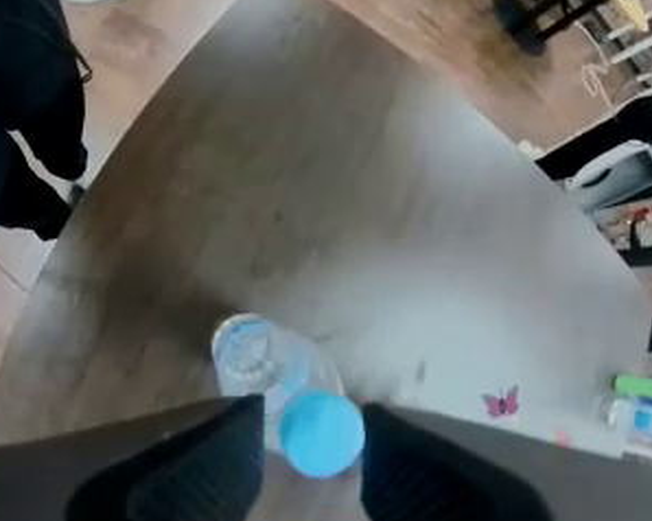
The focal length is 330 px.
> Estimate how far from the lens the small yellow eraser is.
Can't see any small yellow eraser
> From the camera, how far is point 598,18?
Approx. 264.8 cm
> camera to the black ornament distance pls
No black ornament visible
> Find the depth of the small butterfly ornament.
Approx. 37.4 cm
